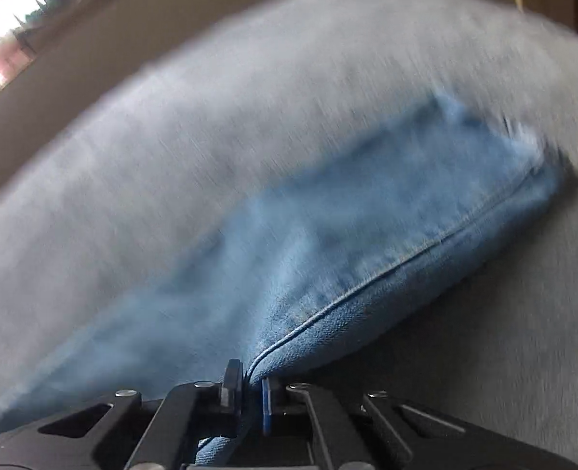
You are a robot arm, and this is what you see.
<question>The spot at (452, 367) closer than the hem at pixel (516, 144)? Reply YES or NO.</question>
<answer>YES</answer>
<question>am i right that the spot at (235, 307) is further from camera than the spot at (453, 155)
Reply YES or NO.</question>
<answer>NO</answer>
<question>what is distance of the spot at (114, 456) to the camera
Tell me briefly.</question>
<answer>Estimated at 2 inches.</answer>
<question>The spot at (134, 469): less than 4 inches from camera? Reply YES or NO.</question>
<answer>YES</answer>
